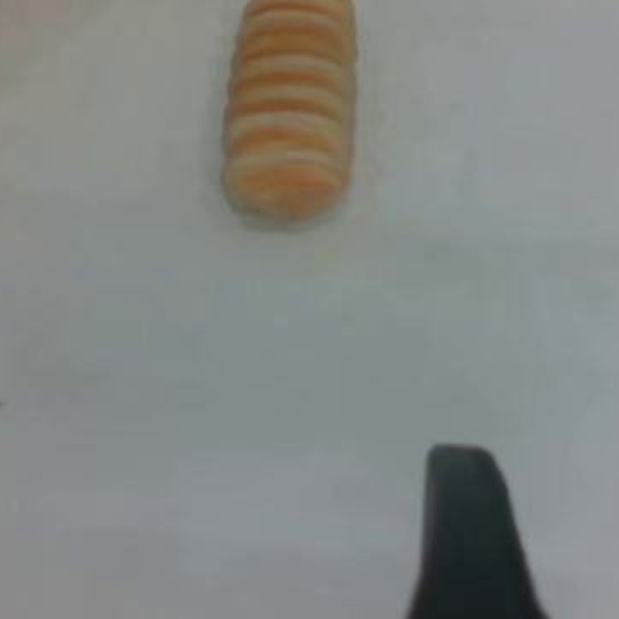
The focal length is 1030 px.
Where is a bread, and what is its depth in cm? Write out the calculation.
Position in the image: (289, 121)
Endpoints: (229, 91), (355, 100)
Size in the image = sqrt((355 - 229)^2 + (100 - 91)^2) = 126 px
True size ≈ 6.1 cm
Depth = focal length * true size / size in the image = 1030 * 6.1 / 126 = 49.9 cm
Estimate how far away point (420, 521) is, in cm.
43.1
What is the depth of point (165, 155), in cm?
52.3
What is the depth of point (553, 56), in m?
0.56
